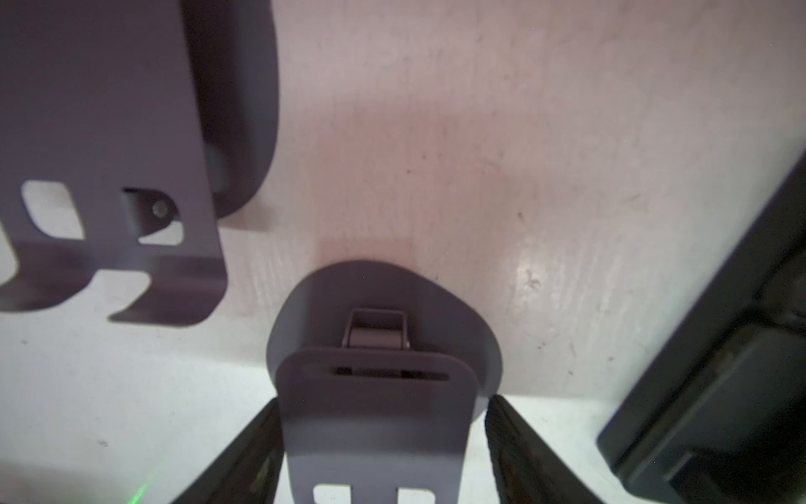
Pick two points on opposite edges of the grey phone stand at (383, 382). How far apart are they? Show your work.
Real span: about 7.6 cm
Edges: (273, 382), (499, 382)
Span in pixels = 499 - 273 = 226 px
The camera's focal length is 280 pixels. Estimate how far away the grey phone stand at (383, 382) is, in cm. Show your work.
Distance = focal length * real span / span in pixels = 280 * 7.6 / 226 = 9.4 cm
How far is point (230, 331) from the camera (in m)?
0.109
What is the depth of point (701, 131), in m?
0.068
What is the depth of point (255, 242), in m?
0.094
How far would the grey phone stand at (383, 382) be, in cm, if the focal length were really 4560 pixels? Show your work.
Distance = focal length * real span / span in pixels = 4560 * 7.6 / 226 = 153.3 cm
